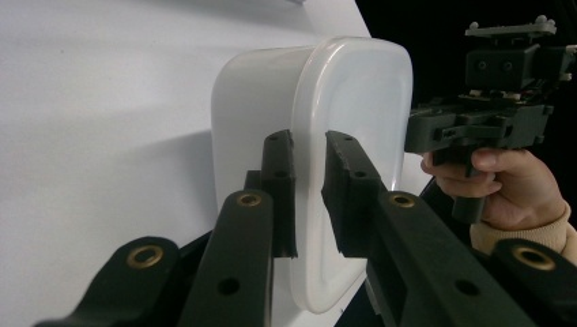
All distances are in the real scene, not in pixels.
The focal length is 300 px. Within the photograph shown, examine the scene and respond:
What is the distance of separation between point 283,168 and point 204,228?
0.319 ft

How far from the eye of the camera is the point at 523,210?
0.275m

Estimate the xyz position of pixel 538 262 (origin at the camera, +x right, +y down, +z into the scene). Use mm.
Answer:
(48, 19, 57)

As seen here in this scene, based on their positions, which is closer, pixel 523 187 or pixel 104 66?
pixel 104 66

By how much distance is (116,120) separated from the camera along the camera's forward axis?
0.148 metres

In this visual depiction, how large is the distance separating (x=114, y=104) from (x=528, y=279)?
173 millimetres

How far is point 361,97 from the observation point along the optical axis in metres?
0.152

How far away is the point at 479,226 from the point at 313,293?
0.265 metres

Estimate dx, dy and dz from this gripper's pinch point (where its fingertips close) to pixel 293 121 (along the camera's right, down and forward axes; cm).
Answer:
(-0.3, -1.2, 0.9)

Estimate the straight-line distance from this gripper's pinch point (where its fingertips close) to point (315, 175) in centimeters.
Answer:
1.5

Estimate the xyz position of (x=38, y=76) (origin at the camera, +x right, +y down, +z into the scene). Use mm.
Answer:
(-111, -38, 130)

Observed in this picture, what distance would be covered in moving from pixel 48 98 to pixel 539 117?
0.989 feet

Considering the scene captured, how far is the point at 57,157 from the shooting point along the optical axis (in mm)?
125

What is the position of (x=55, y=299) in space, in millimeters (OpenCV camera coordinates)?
(-86, 50, 108)

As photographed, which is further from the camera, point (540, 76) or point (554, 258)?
point (540, 76)

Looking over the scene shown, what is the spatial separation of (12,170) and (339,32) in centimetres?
41.3

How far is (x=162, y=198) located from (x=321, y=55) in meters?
0.105

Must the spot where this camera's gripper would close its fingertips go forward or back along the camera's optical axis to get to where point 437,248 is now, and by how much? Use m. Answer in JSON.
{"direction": "back", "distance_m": 0.051}

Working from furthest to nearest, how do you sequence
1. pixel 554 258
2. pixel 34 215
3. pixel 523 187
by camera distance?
pixel 523 187
pixel 34 215
pixel 554 258

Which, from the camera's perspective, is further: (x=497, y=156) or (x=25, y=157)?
(x=497, y=156)

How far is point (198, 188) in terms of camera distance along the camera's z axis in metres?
0.170

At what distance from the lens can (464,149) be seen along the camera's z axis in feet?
0.784

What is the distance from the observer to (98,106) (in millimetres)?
145

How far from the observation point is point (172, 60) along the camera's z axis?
0.619 feet

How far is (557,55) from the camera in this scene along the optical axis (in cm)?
20.5

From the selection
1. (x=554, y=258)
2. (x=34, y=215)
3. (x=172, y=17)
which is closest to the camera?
(x=554, y=258)

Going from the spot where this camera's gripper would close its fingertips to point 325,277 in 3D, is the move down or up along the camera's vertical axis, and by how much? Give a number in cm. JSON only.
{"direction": "down", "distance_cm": 5.7}
